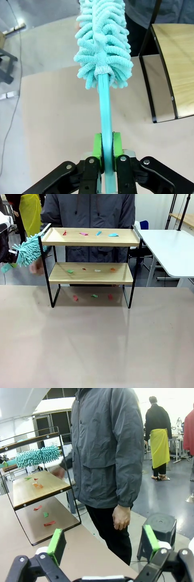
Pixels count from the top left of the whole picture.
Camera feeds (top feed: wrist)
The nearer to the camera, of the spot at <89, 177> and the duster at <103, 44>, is the spot at <89, 177>.
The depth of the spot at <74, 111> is 415 millimetres.
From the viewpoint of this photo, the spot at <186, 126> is 370 millimetres away.
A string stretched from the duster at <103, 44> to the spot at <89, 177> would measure 109 millimetres.
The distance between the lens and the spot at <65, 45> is 1513 millimetres.
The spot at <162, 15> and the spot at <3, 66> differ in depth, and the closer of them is the spot at <162, 15>.
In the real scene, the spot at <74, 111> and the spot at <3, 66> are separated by 1617 millimetres, point to point.
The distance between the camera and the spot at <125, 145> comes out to 380 millimetres.
